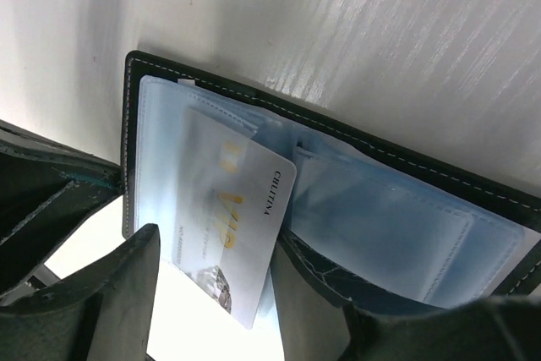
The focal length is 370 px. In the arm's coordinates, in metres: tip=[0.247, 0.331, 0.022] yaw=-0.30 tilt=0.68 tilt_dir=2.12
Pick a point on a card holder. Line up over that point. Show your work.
Card holder: at (491, 206)
Going straight down, the gripper lands at: (218, 225)
Offset right in the image ≈ 0.086 m
Offset up in the image ≈ 0.032 m
Image right, in the arm's axes = (cos(yaw), sin(yaw)) = (cos(-0.30), sin(-0.30)) = (0.955, -0.296)
Image up, in the arm's axes = (-sin(yaw), cos(yaw)) = (0.296, 0.955)
Move = offset right × image right + offset up × image up = 0.086 × (0.955, -0.296) + 0.032 × (0.296, 0.955) = (0.092, 0.005) m
New position = tip + move = (0.247, 0.331) + (0.092, 0.005) = (0.339, 0.336) m
Distance to move = √(0.092² + 0.005²) = 0.092 m
Lined up already (within 0.02 m)? 0.092 ≥ 0.02, so no
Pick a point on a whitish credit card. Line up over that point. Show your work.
Whitish credit card: at (237, 177)
Going straight down, the gripper lands at: (218, 225)
Offset right in the image ≈ 0.009 m
Offset up in the image ≈ 0.025 m
Image right, in the arm's axes = (cos(yaw), sin(yaw)) = (cos(-0.30), sin(-0.30)) = (0.955, -0.296)
Image up, in the arm's axes = (-sin(yaw), cos(yaw)) = (0.296, 0.955)
Move = offset right × image right + offset up × image up = 0.009 × (0.955, -0.296) + 0.025 × (0.296, 0.955) = (0.016, 0.021) m
New position = tip + move = (0.247, 0.331) + (0.016, 0.021) = (0.263, 0.352) m
Distance to move = √(0.016² + 0.021²) = 0.026 m
Lined up already (within 0.02 m)? 0.026 ≥ 0.02, so no
